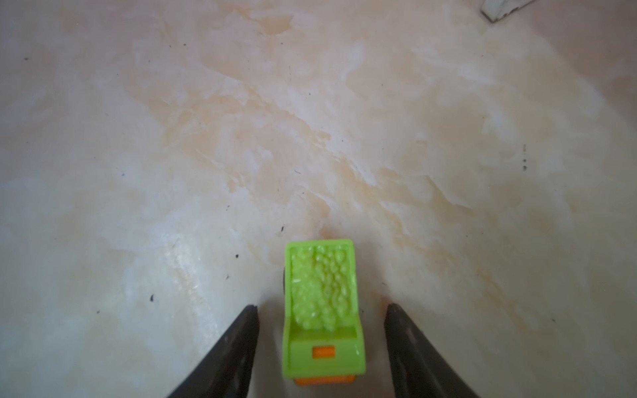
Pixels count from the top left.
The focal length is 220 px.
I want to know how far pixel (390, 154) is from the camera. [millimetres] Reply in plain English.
119 mm from the camera.
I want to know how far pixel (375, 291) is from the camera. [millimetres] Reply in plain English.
102 mm from the camera.
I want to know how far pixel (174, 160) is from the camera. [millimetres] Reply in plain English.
117 mm from the camera.
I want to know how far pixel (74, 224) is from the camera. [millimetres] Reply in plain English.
109 mm from the camera.
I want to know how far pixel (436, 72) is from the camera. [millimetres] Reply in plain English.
131 mm from the camera.
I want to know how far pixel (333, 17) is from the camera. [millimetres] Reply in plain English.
141 mm from the camera.
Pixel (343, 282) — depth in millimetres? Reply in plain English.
Pixel (343, 282) sits about 77 mm away.
